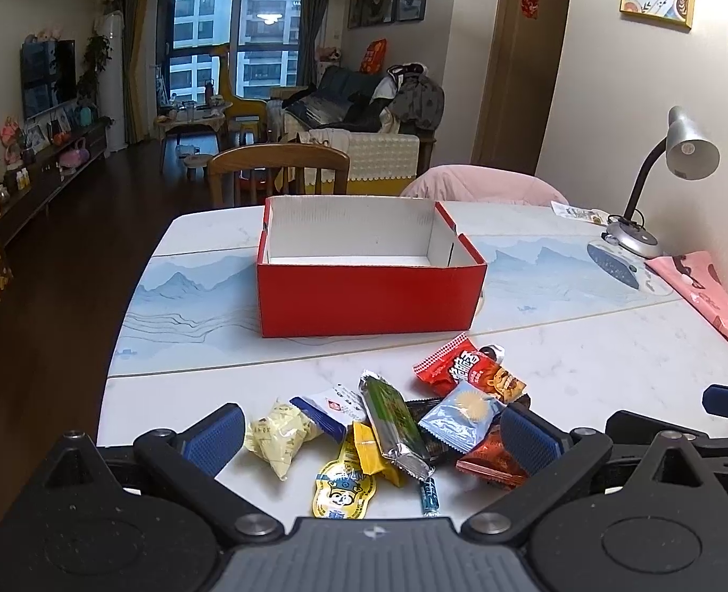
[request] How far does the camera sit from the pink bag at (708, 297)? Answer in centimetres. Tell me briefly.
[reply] Estimated at 68.6 centimeters.
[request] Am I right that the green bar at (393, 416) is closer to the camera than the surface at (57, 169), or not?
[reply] yes
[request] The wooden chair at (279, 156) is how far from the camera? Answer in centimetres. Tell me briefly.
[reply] The wooden chair at (279, 156) sits about 116.6 centimeters away.
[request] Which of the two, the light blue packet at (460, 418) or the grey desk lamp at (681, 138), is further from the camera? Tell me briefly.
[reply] The grey desk lamp, I'd say.
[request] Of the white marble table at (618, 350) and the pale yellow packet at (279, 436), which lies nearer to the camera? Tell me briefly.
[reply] The closer one is the pale yellow packet.
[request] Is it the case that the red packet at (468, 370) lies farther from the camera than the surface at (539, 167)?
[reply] no
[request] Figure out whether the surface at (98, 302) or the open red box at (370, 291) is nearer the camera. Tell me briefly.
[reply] Closer: the open red box at (370, 291)
